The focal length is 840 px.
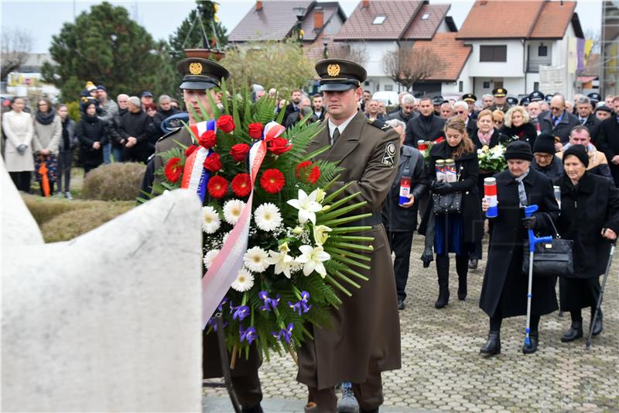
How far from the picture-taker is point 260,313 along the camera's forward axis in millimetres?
4277

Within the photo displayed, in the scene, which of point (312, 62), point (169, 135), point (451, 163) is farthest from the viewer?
point (312, 62)

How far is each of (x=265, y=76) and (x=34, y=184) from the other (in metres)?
19.3

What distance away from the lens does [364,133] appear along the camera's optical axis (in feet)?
17.5

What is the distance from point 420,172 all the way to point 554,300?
2.30 m

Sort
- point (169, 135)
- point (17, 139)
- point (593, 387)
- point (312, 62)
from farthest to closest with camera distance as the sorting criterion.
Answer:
1. point (312, 62)
2. point (17, 139)
3. point (593, 387)
4. point (169, 135)

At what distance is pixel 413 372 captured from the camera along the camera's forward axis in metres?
6.67

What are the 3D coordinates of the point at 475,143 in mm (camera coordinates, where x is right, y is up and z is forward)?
(2294, 866, 11547)

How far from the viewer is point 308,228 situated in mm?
4277

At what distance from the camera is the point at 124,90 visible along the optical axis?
83.4 feet

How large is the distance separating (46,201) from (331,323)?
8176mm

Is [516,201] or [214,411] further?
[516,201]

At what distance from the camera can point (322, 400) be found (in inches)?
204

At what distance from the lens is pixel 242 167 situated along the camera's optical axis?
436 centimetres

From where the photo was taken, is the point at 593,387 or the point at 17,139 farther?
the point at 17,139

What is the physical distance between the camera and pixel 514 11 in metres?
65.6

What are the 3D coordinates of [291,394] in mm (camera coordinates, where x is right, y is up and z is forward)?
(-133, -1369, 6109)

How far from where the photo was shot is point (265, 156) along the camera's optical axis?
4.34 metres

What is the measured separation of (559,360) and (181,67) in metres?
4.02

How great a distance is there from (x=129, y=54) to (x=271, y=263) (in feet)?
74.2

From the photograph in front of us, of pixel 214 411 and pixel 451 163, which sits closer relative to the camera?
pixel 214 411

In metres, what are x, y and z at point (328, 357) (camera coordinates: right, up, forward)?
(0.11, -0.90, 4.99)

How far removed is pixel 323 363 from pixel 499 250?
300 centimetres
